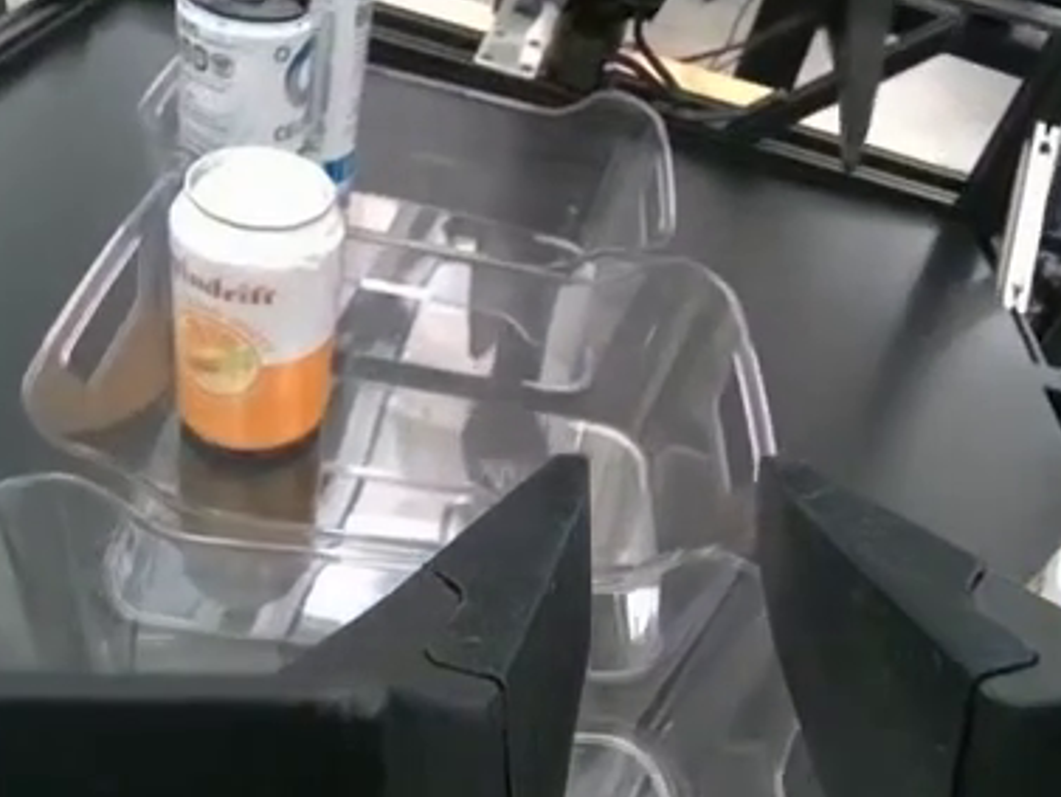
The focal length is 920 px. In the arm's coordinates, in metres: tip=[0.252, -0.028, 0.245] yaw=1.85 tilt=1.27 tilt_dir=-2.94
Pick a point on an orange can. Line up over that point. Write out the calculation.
Orange can: pixel (257, 226)
Where the gripper would land: below the picture
Gap right in the picture ≈ -0.111 m
Gap up in the picture ≈ 0.217 m
Picture right, in the arm's axes = (cos(yaw), sin(yaw)) = (cos(1.85), sin(1.85)) = (-0.276, 0.961)
Picture up, in the arm's axes = (-sin(yaw), cos(yaw)) = (-0.961, -0.276)
Move = gap right * picture right + gap up * picture up = -0.111 * (-0.276, 0.961) + 0.217 * (-0.961, -0.276) = (-0.178, -0.167) m
Goal = tip + move = (0.252, -0.028) + (-0.178, -0.167) = (0.074, -0.195) m
Distance to move = sqrt((-0.178)^2 + (-0.167)^2) = 0.244 m
Lined up before the move (within 0.02 m)? 0.244 >= 0.02, so no
